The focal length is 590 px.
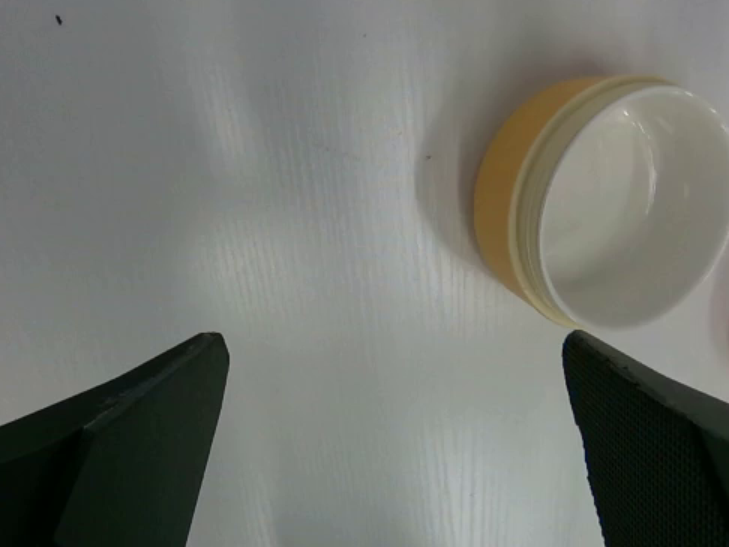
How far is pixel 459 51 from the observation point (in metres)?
0.25

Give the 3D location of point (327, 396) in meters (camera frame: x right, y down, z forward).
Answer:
(-0.018, 0.060, 0.287)

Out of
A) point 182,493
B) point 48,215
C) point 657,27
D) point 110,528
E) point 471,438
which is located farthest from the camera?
point 471,438

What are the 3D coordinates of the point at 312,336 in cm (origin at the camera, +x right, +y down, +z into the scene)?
(-2.4, 2.9, 27.4)

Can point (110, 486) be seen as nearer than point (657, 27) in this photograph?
Yes

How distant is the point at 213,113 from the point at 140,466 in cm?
16.0

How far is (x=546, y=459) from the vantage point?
0.35 meters

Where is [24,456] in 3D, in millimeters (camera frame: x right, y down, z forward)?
(-43, 23, 76)

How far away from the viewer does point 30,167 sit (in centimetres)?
21.6

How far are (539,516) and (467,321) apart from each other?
0.15 meters

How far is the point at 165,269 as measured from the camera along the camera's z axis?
243 millimetres

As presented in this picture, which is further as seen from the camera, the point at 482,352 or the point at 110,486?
the point at 482,352

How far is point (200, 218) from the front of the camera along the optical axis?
24.1 centimetres

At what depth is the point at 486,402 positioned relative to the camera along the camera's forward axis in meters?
0.32

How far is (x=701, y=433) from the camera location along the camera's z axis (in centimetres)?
8.2

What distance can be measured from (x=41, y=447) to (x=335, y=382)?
21.0cm

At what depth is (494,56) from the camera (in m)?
0.26

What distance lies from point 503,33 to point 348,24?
7.2 cm

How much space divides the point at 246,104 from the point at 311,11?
1.74 inches

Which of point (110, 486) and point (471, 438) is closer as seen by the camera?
point (110, 486)

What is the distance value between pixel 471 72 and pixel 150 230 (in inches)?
6.02

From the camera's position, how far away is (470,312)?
0.30m

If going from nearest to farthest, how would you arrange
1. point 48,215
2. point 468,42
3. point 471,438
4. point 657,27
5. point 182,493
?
1. point 182,493
2. point 48,215
3. point 468,42
4. point 657,27
5. point 471,438
